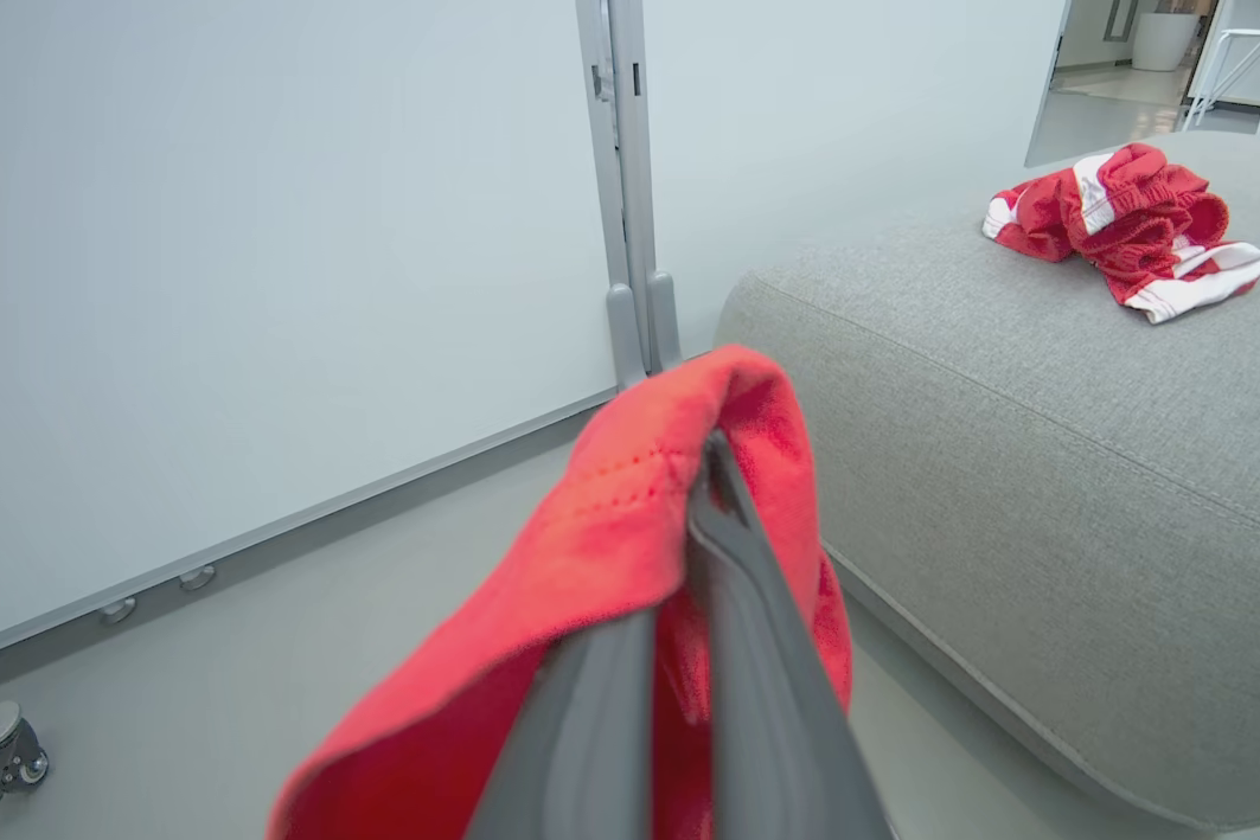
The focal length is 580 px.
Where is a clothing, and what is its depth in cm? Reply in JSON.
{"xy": [1123, 209], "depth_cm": 40.0}
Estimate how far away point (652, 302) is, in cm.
82.2
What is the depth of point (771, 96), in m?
0.79
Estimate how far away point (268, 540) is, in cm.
74.8
